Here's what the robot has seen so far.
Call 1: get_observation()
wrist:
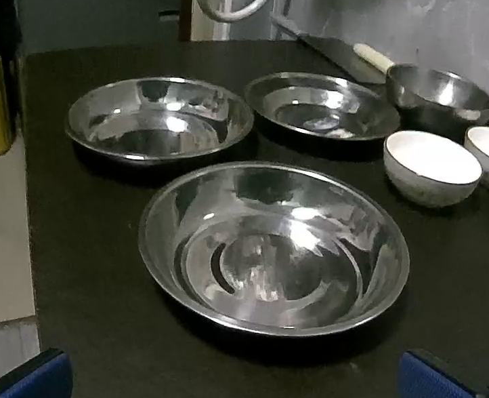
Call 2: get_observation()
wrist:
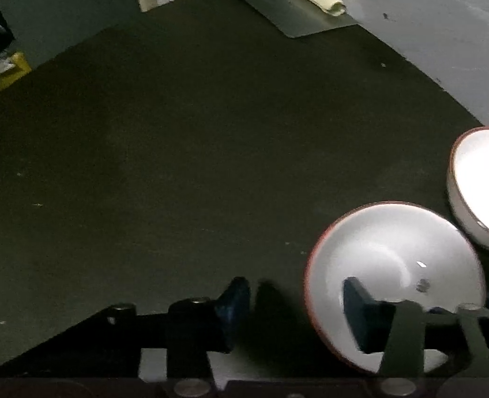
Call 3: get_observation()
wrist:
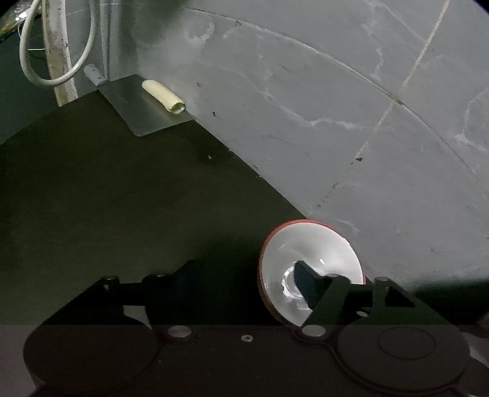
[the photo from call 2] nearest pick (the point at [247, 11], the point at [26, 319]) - The point at [26, 319]
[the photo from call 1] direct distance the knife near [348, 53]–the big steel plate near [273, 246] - 19 in
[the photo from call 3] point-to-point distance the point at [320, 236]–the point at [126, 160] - 9 in
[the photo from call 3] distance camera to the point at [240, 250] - 9 in
